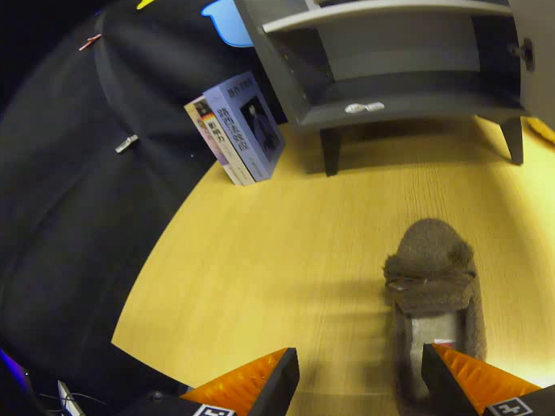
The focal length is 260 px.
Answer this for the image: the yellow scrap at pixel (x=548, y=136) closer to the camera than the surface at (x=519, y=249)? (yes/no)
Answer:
no
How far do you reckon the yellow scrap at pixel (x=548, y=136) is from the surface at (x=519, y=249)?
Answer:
31.6 cm
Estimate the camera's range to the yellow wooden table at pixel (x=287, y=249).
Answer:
34.9 cm
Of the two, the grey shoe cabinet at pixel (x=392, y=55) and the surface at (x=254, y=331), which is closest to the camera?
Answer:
the surface at (x=254, y=331)
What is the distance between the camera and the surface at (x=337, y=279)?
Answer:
27.6 cm
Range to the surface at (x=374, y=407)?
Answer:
15.4 cm
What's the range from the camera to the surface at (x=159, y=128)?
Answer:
84.6 cm
